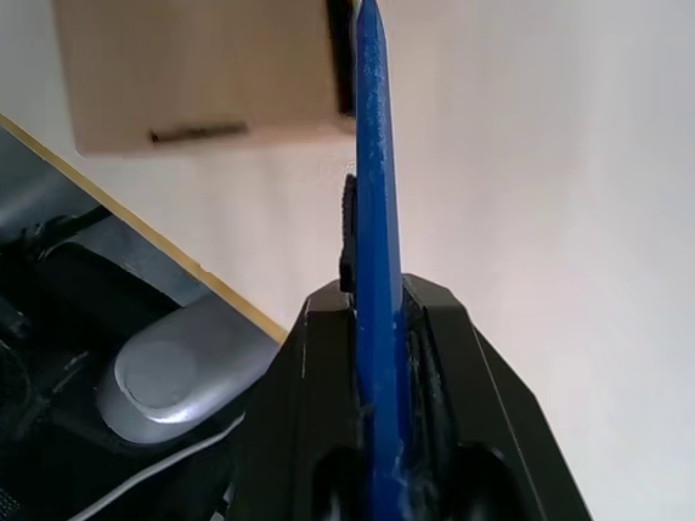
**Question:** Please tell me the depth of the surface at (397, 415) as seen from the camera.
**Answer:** 6.2 centimetres

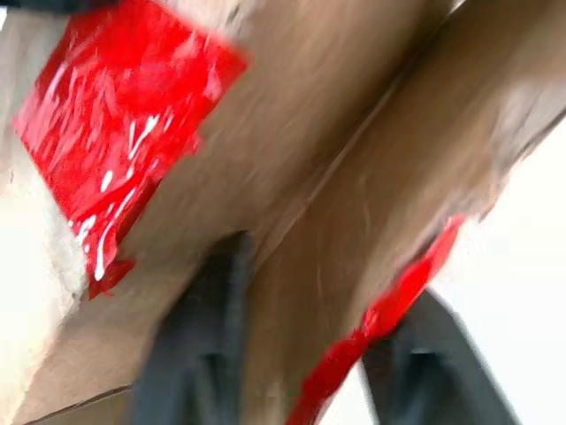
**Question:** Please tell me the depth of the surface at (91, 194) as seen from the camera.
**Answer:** 6.4 centimetres

